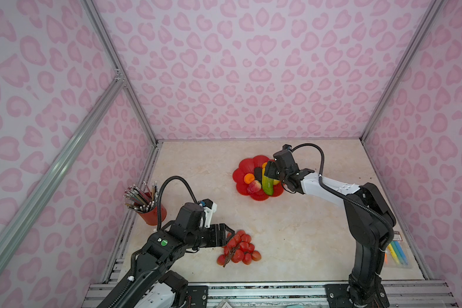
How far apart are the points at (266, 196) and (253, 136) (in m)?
0.418
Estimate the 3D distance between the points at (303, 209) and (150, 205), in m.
0.626
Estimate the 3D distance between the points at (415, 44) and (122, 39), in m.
1.144
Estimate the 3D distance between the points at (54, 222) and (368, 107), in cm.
135.1
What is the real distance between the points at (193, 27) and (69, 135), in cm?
57.8
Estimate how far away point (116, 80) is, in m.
0.914
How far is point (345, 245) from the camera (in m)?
0.864
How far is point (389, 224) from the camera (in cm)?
52.4
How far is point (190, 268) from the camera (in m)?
0.812
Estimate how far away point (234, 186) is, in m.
1.012
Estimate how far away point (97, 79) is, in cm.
82.2
